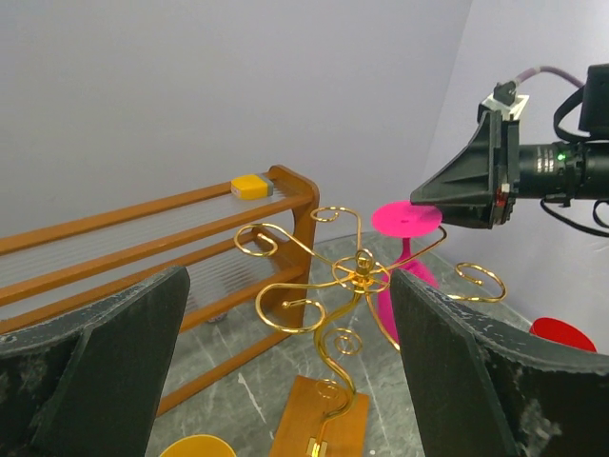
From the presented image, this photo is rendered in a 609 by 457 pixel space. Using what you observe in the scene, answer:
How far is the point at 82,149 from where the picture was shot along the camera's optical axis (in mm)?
614

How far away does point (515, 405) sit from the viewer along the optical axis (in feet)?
0.222

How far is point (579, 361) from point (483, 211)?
0.367 metres

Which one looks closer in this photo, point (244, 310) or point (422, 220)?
point (422, 220)

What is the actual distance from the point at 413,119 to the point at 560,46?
32.3 centimetres

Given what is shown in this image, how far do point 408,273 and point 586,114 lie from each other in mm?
322

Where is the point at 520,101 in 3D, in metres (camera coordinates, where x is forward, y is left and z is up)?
(0.406, -0.239, 0.143)

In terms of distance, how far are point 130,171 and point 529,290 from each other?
2.881ft

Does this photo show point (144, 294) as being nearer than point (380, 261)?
Yes

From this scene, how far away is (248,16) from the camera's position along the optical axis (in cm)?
63.7

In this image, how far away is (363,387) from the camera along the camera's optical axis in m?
0.616

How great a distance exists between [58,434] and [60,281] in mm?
319

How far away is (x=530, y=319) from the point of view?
2.785 ft

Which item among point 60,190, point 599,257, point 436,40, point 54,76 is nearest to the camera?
point 54,76

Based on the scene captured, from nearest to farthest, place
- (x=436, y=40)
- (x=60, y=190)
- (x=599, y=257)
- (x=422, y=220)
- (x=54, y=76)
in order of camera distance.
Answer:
1. (x=422, y=220)
2. (x=54, y=76)
3. (x=60, y=190)
4. (x=599, y=257)
5. (x=436, y=40)

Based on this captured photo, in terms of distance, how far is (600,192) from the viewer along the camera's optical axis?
348mm

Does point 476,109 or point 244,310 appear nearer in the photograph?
point 244,310

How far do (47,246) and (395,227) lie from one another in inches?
14.79

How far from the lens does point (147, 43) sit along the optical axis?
0.586m

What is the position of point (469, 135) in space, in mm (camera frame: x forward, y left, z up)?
(901, -404, 232)

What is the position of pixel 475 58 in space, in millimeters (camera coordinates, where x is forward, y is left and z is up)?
(852, -397, 399)

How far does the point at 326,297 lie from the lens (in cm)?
80.2

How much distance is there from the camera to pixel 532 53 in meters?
0.748
